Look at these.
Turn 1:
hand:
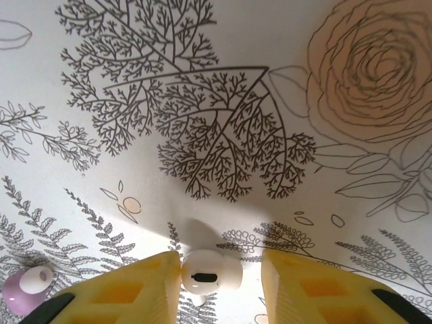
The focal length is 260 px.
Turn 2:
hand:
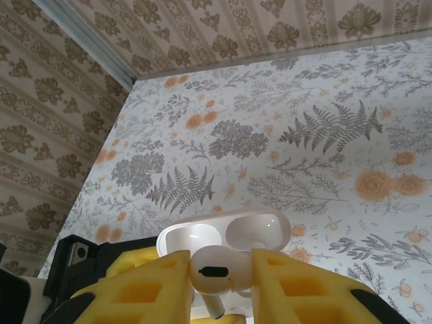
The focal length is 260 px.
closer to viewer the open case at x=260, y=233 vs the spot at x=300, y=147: the open case at x=260, y=233
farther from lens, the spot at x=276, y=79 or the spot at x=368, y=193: the spot at x=276, y=79
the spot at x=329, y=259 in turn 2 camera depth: 0.342 m
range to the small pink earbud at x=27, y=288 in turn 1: 0.119 m
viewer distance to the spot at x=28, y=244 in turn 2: 0.628 m
